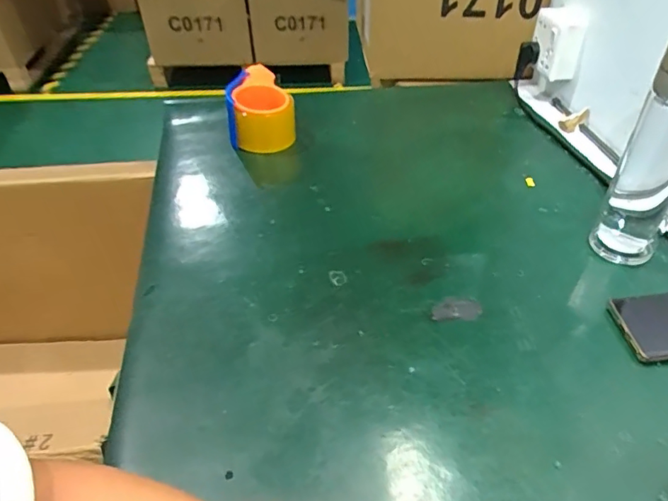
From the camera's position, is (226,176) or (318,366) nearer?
(318,366)

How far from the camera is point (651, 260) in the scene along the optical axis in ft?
1.70

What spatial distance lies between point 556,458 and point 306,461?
0.19m

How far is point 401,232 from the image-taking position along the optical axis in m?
0.58

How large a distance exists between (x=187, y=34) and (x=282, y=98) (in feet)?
6.08

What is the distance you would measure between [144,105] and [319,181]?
75.08 inches

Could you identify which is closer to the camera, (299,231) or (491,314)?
(491,314)

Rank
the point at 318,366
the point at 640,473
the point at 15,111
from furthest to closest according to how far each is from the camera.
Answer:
1. the point at 15,111
2. the point at 318,366
3. the point at 640,473

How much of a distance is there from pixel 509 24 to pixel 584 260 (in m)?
0.53

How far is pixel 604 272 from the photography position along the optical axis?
509 mm

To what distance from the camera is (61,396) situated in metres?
0.80

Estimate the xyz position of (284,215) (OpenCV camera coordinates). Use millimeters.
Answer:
(-60, -42, 607)

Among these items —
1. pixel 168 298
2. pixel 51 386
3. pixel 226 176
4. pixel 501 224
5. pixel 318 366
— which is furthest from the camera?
pixel 51 386

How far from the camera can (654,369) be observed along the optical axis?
0.41 meters

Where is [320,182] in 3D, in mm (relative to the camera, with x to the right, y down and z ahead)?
(-17, -92, 668)

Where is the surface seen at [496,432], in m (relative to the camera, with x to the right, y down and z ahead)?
(0.132, 0.149, 0.375)

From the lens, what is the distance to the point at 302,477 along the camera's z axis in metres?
0.36

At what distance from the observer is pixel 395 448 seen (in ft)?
1.20

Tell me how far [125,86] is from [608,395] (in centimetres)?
241.7

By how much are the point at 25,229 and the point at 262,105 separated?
1.189 ft

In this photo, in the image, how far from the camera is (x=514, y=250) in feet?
1.79

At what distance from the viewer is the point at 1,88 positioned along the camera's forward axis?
2.24 metres

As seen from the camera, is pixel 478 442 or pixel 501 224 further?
pixel 501 224
